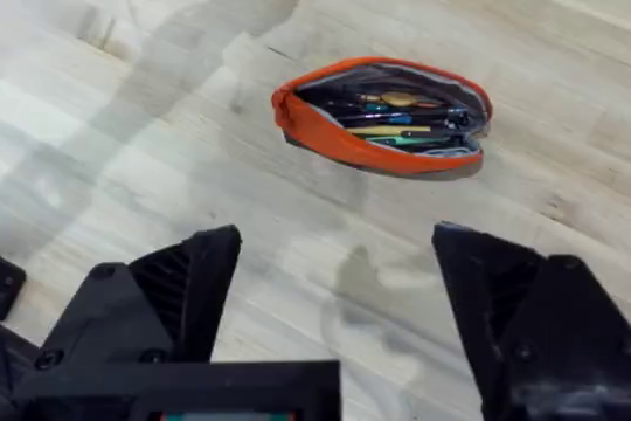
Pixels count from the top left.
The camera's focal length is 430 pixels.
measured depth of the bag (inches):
17.9
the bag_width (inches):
4.5
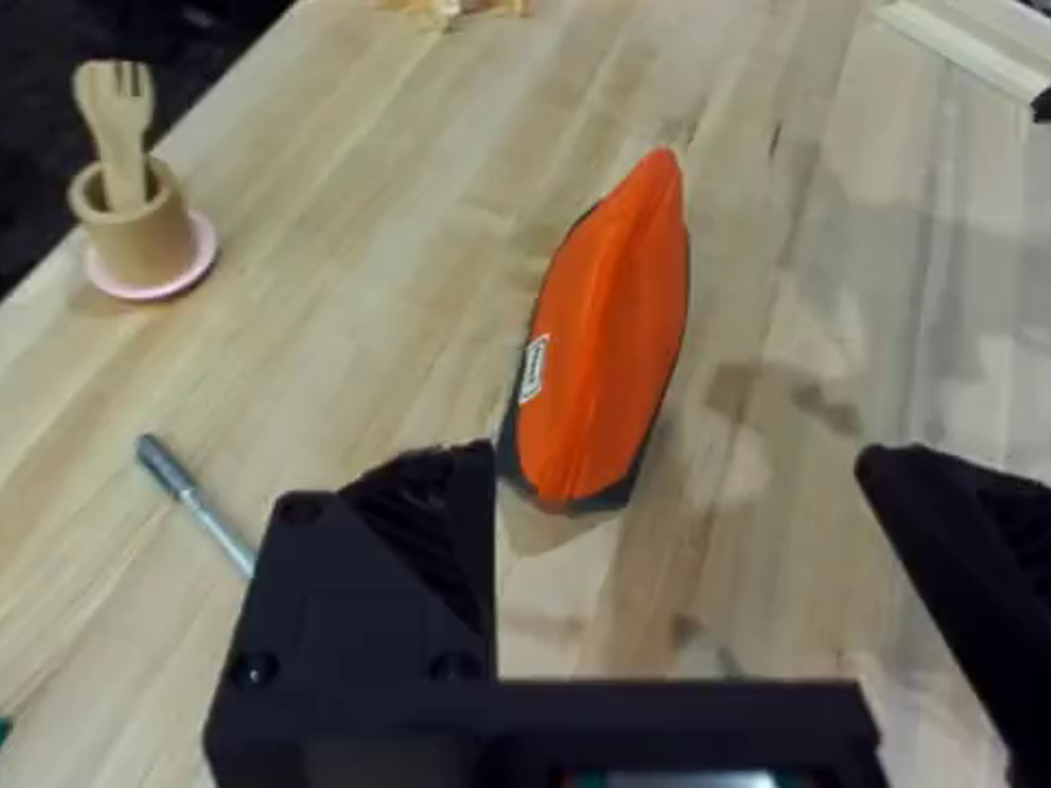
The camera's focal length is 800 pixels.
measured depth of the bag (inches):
15.0
